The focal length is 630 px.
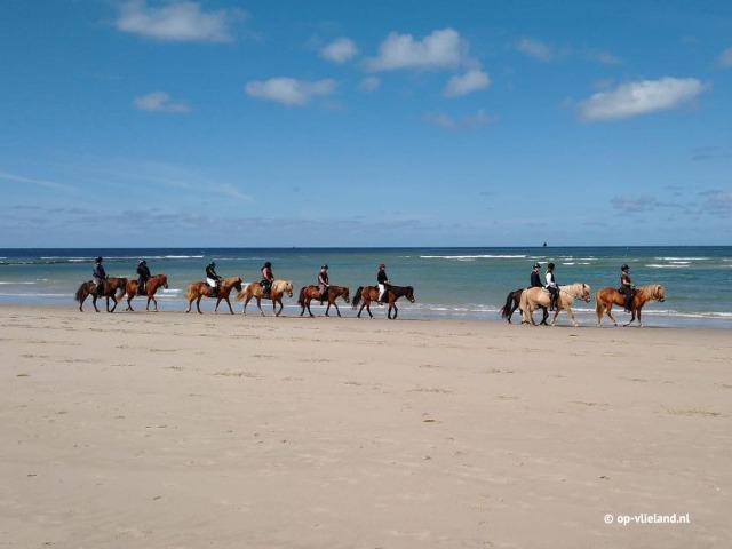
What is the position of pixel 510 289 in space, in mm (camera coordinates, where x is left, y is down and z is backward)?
(-8254, 881, -35875)

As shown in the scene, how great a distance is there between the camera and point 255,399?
829 cm

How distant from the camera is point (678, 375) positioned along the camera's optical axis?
35.0 feet

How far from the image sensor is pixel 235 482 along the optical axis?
533 cm

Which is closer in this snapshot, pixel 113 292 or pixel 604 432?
pixel 604 432

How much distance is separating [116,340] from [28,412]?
23.2 feet

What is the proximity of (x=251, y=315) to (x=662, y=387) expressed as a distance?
16510mm

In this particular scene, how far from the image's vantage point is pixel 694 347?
1455 centimetres

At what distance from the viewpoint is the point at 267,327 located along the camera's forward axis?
18281 mm

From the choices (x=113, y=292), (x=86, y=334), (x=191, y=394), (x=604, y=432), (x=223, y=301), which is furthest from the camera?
(x=223, y=301)

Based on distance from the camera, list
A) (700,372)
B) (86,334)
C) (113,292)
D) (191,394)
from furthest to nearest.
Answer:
(113,292) → (86,334) → (700,372) → (191,394)

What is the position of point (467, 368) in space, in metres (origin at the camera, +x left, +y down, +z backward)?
(-1.78, 1.66, -11.09)

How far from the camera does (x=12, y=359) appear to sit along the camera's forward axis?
36.4 ft

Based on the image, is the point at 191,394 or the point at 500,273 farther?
the point at 500,273

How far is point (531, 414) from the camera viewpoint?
25.3ft

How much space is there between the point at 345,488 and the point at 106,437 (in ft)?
9.23

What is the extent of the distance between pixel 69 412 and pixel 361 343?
799 centimetres

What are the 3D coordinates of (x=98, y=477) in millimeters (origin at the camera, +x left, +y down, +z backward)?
(2289, 1740, -5391)

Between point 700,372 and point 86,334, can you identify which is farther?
point 86,334

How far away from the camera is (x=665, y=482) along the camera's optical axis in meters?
5.43

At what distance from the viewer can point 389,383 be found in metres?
9.59

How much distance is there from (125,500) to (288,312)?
1992cm

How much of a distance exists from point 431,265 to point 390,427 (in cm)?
6792
